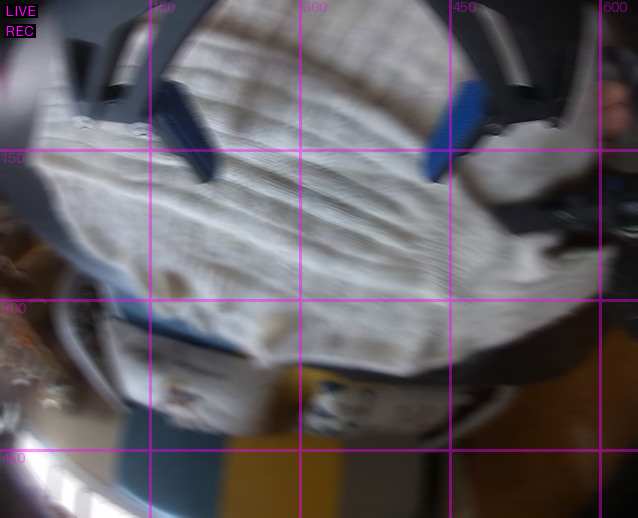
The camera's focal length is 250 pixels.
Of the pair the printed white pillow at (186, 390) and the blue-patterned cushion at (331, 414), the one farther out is the blue-patterned cushion.
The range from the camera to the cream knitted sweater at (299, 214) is 13.5 centimetres.
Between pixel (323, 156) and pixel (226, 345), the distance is 52.6 centimetres.
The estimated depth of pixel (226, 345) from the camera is 51.2 centimetres.
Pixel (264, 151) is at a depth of 11.7 centimetres.
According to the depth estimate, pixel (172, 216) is 14.3 centimetres from the camera.
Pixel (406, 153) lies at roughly 11.7 centimetres from the camera.
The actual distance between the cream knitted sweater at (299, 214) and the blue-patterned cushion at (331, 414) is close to 59.4 centimetres.
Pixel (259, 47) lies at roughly 9.2 centimetres from the camera.
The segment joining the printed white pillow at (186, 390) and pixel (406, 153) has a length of 64.4 centimetres.
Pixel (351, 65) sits 10.1 centimetres from the camera.
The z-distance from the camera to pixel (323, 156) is 11.8 centimetres.
